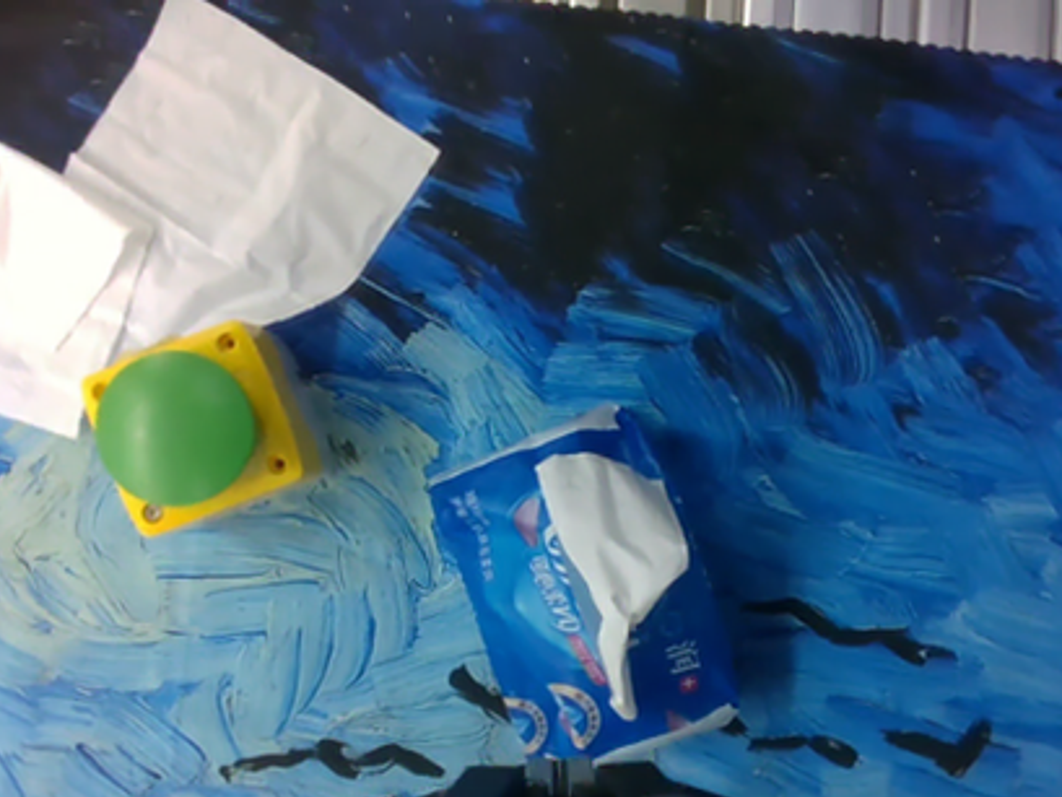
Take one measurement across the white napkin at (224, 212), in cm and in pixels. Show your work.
Actual span ≈ 13.4 cm
Endpoints: (93, 130), (344, 287)
Apparent span = √((344 − 93)² + (287 − 130)²) = 296 px
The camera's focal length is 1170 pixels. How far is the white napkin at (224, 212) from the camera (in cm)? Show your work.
Distance from the camera = focal length × actual span / apparent span = 1170 × 13.4 / 296 = 53.0 cm
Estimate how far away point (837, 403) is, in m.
0.530
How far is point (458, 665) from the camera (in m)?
0.530
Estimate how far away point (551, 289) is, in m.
0.533
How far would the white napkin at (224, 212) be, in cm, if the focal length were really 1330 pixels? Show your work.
Distance from the camera = focal length × actual span / apparent span = 1330 × 13.4 / 296 = 60.2 cm
